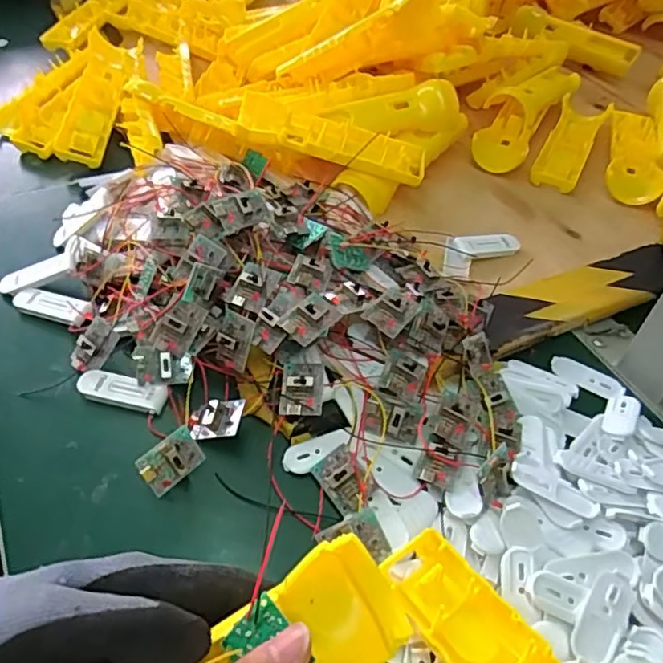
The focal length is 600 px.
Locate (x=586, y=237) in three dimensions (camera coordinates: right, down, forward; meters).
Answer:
(0.213, -0.079, 0.504)

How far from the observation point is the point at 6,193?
0.545 m

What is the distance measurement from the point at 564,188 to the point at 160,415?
40.0 centimetres

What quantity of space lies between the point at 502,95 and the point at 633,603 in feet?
1.542

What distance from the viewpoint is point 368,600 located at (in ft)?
0.819

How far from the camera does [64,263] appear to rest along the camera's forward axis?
1.477ft

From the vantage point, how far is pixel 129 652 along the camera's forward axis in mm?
219

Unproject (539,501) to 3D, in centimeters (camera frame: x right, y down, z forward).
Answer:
(11.4, 9.3, 32.8)

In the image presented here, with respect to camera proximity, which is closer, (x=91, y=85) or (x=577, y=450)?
(x=577, y=450)

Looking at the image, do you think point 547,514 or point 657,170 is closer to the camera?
point 547,514

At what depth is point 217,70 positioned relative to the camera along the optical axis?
25.47 inches

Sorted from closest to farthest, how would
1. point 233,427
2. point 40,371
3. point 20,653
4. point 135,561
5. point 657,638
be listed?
1. point 20,653
2. point 135,561
3. point 657,638
4. point 233,427
5. point 40,371

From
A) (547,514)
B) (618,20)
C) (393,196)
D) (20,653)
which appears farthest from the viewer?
(618,20)

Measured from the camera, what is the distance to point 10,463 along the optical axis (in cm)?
35.5

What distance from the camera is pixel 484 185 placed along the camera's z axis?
554mm

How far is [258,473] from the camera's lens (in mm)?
361

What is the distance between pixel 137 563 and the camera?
25.4cm

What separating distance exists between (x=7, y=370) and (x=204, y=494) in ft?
0.544

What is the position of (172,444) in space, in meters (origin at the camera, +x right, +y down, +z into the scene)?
(-0.092, 0.065, 0.349)

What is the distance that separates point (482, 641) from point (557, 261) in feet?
1.008

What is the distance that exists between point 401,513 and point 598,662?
11.6 cm

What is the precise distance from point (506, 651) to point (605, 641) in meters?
0.049
